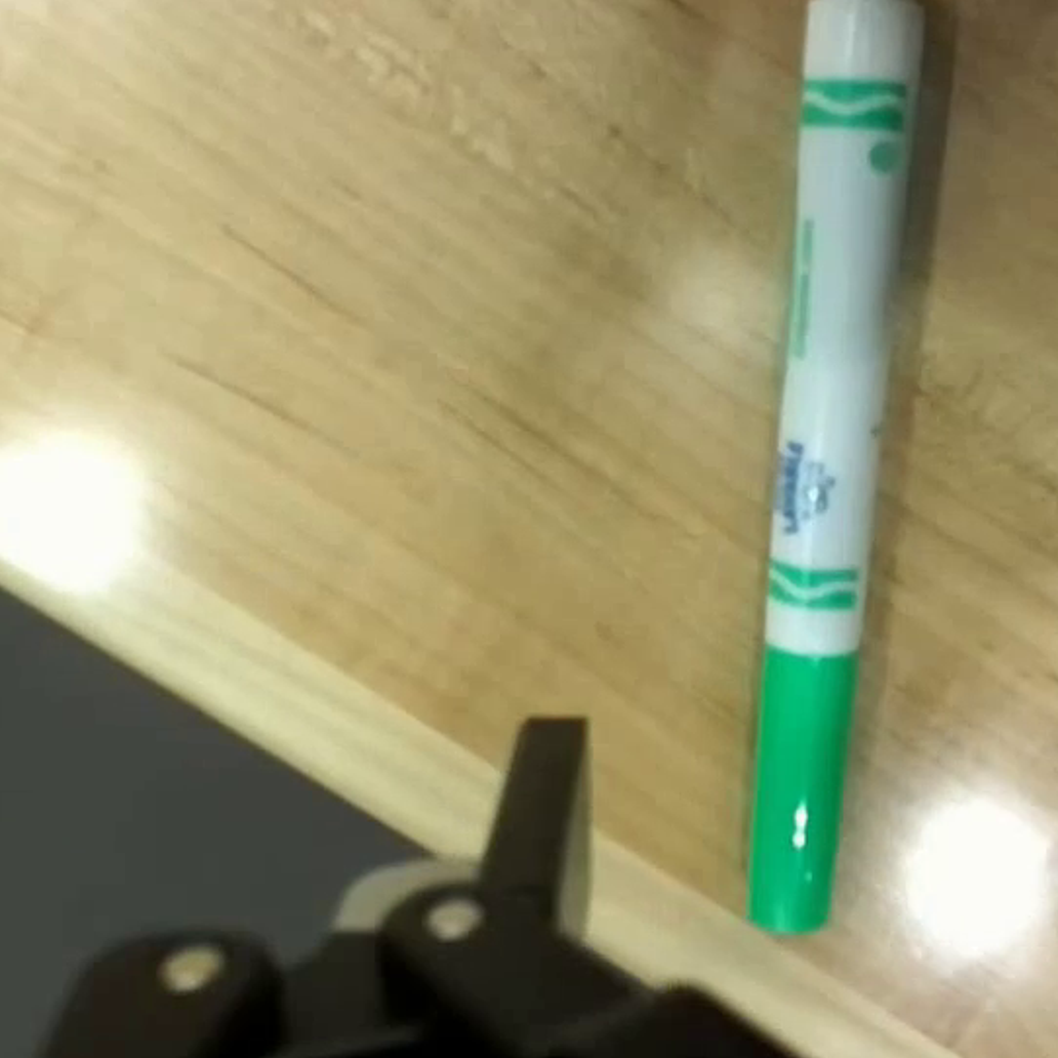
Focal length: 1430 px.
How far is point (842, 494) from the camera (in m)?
0.204
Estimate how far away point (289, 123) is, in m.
0.209
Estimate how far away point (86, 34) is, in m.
0.208
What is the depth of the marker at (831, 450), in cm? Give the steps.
Real size ≈ 1.5 cm
Endpoints: (778, 446), (881, 455)
Size in pixels = √((881 - 778)² + (455 - 446)²) = 103 px
Depth = focal length × real size / size in pixels = 1430 × 1.5 / 103 = 20.8 cm
